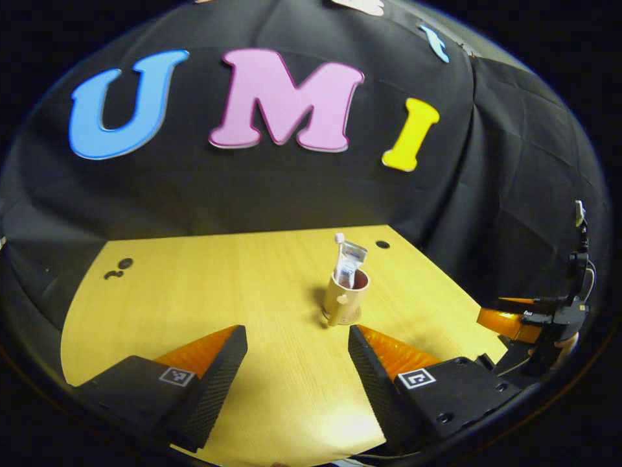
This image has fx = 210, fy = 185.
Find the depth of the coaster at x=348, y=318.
41.4 centimeters
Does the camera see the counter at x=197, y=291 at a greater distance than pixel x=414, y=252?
no
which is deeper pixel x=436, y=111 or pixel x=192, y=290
pixel x=436, y=111
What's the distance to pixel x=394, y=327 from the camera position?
40.4 centimeters
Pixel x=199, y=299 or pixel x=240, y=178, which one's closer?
pixel x=199, y=299
